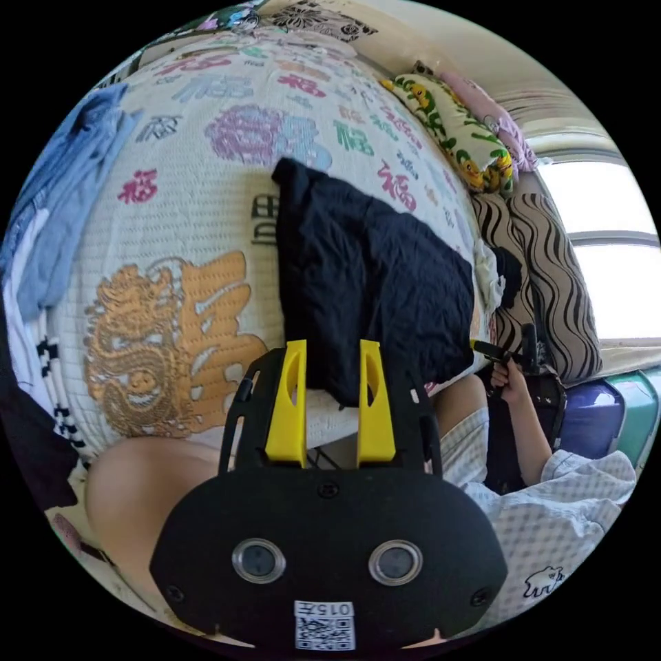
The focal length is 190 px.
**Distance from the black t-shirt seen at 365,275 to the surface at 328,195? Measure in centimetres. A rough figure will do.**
The distance is about 11 centimetres.

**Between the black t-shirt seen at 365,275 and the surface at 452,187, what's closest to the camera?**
It's the black t-shirt seen at 365,275.

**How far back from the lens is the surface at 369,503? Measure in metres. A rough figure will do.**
Looks like 0.04 metres.

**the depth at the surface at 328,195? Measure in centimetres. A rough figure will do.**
Its depth is about 19 centimetres.

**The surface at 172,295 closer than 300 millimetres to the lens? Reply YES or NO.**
YES

